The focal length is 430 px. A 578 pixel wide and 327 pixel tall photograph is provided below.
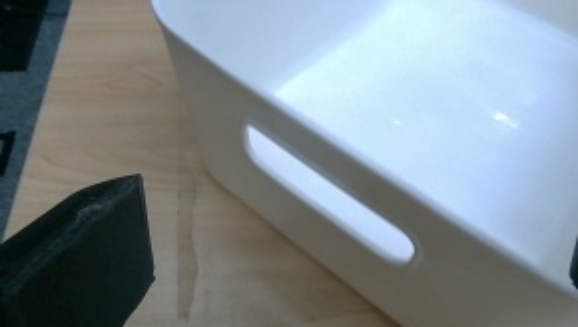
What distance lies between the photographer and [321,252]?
0.184 m

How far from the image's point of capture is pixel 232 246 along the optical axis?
204 millimetres

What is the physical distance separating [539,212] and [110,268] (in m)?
0.214

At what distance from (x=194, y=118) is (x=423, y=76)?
158 mm

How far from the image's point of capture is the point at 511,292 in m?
0.100

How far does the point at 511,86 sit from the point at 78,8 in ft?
0.963

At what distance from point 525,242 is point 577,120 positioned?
0.102 meters

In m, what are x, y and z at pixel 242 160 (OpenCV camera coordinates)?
(-0.019, -0.001, 0.183)

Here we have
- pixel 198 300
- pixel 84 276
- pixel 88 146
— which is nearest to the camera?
pixel 84 276

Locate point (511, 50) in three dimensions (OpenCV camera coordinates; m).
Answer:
(0.155, -0.079, 0.292)

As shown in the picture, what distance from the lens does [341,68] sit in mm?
278

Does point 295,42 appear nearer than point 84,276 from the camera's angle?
No

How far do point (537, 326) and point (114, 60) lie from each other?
26.4 centimetres

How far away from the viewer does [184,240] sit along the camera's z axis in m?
0.205

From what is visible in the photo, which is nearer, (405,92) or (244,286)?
(244,286)

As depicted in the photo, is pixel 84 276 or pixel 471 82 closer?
pixel 84 276

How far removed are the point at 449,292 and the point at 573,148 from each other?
0.168m

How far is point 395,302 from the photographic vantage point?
0.163 m

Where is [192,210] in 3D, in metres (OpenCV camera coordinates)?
(-0.047, 0.023, 0.215)

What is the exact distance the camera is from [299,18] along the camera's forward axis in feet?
0.825

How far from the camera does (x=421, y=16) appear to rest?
31.3 centimetres

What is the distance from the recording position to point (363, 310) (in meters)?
0.186

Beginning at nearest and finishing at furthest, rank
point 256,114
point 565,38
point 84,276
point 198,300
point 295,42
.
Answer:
point 84,276 < point 256,114 < point 198,300 < point 295,42 < point 565,38
